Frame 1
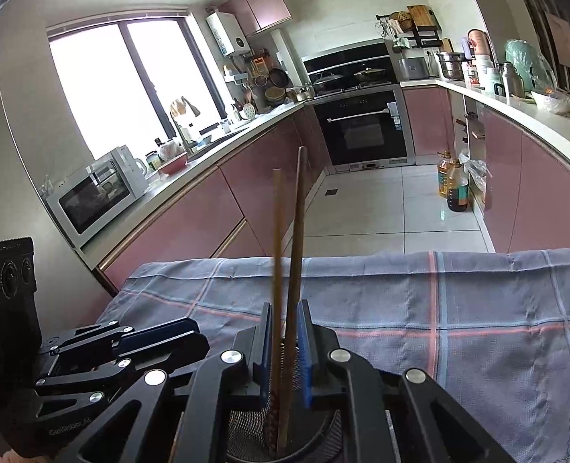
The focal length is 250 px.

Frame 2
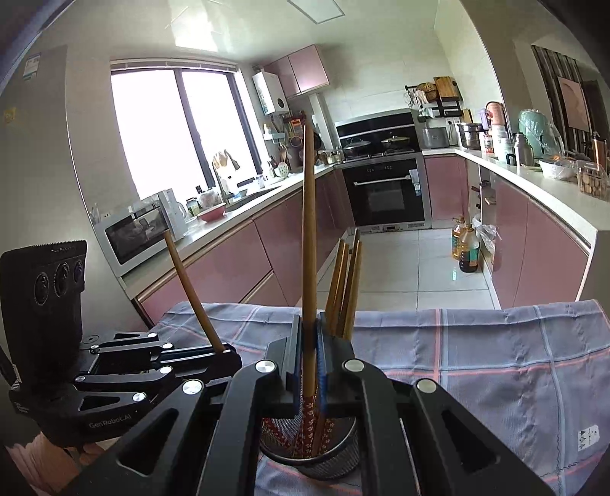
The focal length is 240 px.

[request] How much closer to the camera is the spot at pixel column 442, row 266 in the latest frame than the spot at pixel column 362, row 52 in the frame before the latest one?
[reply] 0.30 m.
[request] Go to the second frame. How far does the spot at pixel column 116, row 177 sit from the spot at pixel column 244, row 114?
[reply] 1.58 m.
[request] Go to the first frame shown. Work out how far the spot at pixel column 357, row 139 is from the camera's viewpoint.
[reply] 2.10 m.
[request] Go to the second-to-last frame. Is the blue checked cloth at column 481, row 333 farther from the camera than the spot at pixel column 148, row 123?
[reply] No.
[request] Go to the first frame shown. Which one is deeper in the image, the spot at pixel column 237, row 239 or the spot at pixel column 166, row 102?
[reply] The spot at pixel column 166, row 102.
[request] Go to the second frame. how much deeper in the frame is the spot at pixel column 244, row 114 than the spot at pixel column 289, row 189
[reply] 0.53 m.
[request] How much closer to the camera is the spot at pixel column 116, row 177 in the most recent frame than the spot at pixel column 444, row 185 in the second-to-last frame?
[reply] 0.49 m.
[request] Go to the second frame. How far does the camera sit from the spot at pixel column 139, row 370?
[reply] 0.12 m.
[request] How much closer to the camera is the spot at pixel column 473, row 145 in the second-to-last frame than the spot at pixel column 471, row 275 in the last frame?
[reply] 0.24 m.
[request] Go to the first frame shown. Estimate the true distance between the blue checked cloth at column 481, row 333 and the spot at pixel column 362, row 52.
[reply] 2.57 m.
